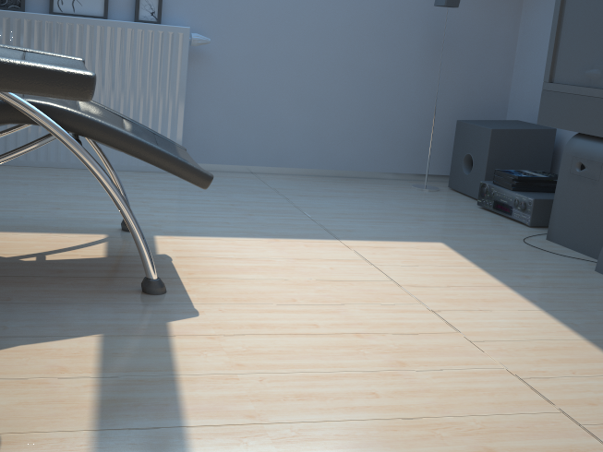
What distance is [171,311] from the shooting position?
230 cm

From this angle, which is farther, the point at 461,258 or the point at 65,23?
the point at 65,23

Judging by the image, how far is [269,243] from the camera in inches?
125

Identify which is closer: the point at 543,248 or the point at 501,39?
the point at 543,248

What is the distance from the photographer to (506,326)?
248cm

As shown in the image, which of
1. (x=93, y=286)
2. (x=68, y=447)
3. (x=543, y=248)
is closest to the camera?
(x=68, y=447)

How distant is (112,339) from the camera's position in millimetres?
2057

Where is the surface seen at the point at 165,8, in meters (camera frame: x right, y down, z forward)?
(-0.74, -1.18, 4.39)

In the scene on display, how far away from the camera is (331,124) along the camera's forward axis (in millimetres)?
4826

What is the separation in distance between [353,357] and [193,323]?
0.45 m

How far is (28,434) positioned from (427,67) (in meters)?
3.84

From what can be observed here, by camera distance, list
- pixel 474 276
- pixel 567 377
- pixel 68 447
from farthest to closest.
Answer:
pixel 474 276 → pixel 567 377 → pixel 68 447

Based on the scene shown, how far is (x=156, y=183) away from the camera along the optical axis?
417 cm

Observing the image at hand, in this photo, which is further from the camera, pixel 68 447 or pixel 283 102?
pixel 283 102

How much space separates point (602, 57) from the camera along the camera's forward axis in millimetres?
3489

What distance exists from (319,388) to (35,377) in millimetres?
634

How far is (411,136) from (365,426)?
344 cm

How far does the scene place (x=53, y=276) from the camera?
2.50 meters

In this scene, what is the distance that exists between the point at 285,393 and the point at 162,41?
114 inches

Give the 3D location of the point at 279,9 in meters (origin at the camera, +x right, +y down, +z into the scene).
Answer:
(-0.12, -1.22, 4.57)

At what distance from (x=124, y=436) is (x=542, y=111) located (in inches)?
112

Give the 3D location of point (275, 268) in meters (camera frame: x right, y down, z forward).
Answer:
(-0.09, 0.15, 2.83)

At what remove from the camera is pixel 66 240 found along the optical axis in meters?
2.92
